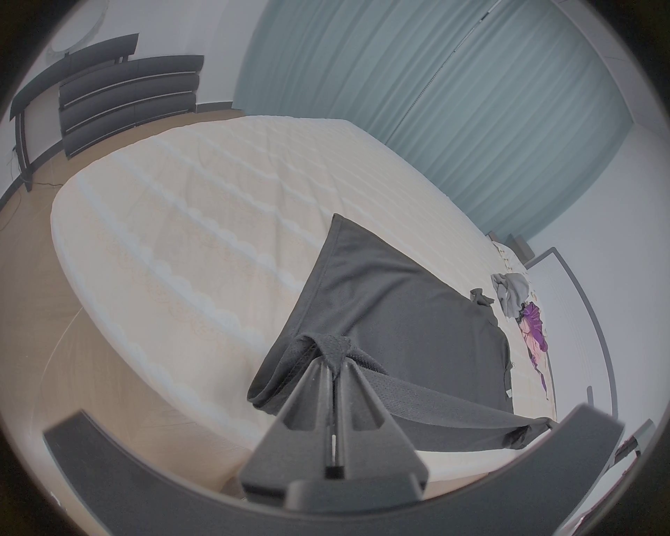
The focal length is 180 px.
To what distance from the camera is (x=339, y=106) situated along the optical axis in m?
1.187

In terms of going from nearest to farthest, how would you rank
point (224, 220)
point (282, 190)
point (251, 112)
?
point (224, 220), point (282, 190), point (251, 112)

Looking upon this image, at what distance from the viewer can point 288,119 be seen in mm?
540

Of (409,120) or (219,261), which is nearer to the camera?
(219,261)

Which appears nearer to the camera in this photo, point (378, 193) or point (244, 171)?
point (244, 171)

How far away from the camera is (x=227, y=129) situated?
1.045 ft

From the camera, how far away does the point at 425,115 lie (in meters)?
1.026

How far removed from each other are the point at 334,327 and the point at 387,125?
1611mm

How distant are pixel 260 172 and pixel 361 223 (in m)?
0.209

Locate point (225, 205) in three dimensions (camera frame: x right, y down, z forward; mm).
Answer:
(-147, -86, 214)

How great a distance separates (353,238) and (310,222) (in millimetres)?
73

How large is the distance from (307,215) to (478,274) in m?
0.637

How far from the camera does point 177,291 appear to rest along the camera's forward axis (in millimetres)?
137

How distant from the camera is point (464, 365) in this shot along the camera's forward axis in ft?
0.814

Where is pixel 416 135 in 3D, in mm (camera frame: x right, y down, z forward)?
(643, -1050, 1156)

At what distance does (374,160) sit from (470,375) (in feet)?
2.486

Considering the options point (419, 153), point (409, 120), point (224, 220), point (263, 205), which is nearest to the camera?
point (224, 220)

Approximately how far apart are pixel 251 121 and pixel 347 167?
1.027 ft

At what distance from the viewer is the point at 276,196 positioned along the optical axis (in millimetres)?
267

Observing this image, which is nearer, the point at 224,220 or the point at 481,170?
the point at 224,220

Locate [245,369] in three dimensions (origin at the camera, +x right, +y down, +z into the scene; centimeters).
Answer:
(-7.8, 8.9, 13.7)

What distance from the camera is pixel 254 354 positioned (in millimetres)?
147

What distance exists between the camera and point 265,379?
0.447ft
